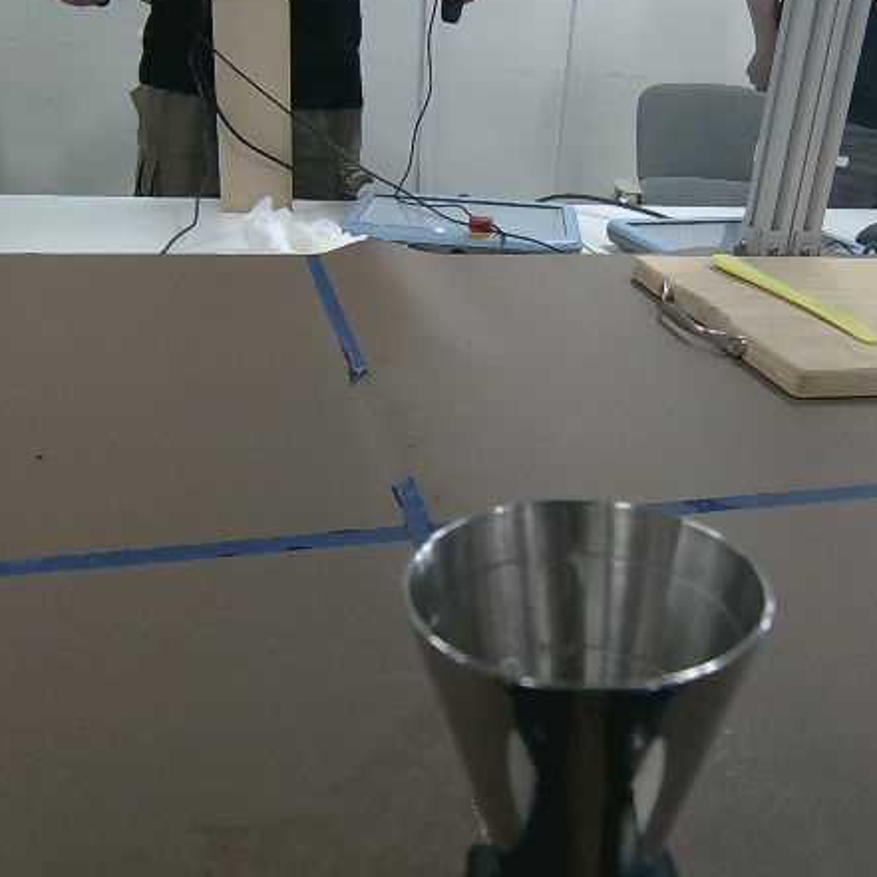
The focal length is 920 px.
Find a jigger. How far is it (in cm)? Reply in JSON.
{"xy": [589, 633], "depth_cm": 21.1}
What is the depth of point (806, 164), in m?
0.76
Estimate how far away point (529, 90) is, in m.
2.62
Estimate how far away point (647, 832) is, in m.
0.17
